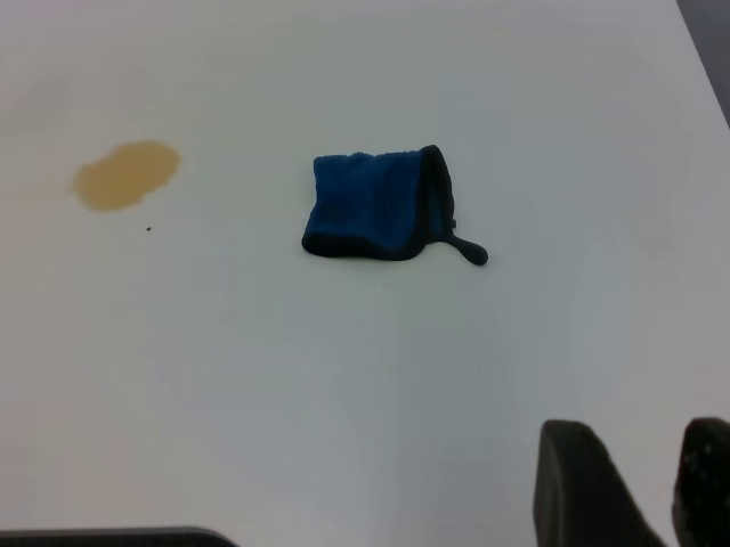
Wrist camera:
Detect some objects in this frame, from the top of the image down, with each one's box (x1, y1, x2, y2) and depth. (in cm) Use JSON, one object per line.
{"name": "brown liquid spill", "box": [73, 140, 181, 211], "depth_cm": 62.1}
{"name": "blue folded cloth", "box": [302, 146, 488, 266], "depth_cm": 57.6}

